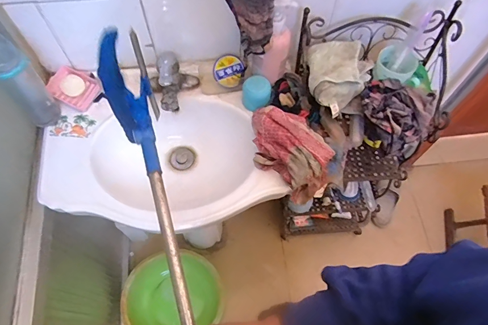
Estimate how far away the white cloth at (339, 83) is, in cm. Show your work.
Opposite edges: (334, 40), (334, 117)
Physical size ~ 16.7 cm
Size in the image = 117 - 40 = 77 px
Focal length ~ 340 px
Depth = focal length * physical size / size in the image = 340 * 16.7 / 77 = 73.7 cm
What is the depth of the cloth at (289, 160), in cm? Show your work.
Opposite edges: (252, 114), (324, 187)
Physical size ~ 21.2 cm
Size in the image = sqrt((324 - 252)**2 + (187 - 114)**2) = 103 px
Depth = focal length * physical size / size in the image = 340 * 21.2 / 103 = 70.0 cm
